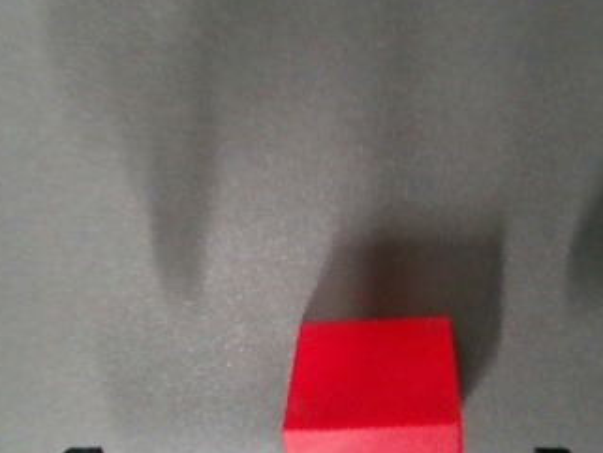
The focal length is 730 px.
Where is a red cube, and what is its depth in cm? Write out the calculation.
Position in the image: (374, 427)
Edge pixels: (284, 434), (460, 429)
Size in pixels = sqrt((460 - 284)^2 + (434 - 429)^2) = 176 px
True size: about 3.5 cm
Depth = focal length * true size / size in pixels = 730 * 3.5 / 176 = 14.5 cm
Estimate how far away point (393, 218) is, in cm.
16.2
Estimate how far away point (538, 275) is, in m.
0.168
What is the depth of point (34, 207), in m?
0.164
